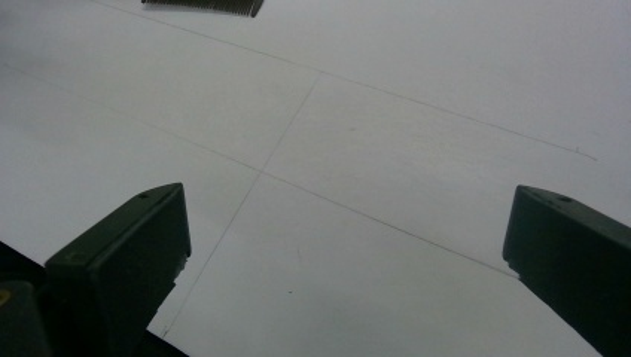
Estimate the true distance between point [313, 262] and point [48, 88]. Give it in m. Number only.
0.251

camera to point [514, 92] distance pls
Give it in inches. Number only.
8.9

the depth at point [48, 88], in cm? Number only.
25.4

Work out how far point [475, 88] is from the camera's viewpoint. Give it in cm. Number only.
23.0

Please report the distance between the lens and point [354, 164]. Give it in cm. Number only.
20.9

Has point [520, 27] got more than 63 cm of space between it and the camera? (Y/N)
N

